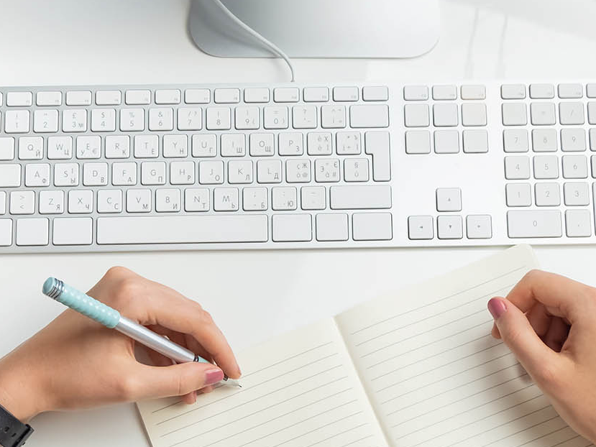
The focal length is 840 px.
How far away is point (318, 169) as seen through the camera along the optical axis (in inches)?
27.9

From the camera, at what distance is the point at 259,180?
704mm

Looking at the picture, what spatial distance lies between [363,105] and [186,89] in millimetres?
153

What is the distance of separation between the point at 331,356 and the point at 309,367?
0.06 feet

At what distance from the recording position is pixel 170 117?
2.36 feet

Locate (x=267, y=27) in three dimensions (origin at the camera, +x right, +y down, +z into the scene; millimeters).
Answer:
(-27, -174, 763)

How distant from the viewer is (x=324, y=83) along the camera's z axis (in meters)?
0.74

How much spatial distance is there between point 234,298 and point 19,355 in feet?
0.57

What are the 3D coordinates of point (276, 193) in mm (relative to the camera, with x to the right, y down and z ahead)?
(-18, -24, 704)

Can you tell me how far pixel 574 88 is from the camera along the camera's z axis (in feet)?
2.39

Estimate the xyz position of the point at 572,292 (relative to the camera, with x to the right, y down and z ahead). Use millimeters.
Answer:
(207, 53, 626)

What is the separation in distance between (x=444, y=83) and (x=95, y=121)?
30cm

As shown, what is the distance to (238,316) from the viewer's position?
680 millimetres

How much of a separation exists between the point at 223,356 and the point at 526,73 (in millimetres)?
374

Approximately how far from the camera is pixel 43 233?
69cm

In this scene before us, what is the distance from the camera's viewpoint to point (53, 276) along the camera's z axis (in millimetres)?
699

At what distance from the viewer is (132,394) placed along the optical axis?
61cm

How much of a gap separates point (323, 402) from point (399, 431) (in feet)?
0.21
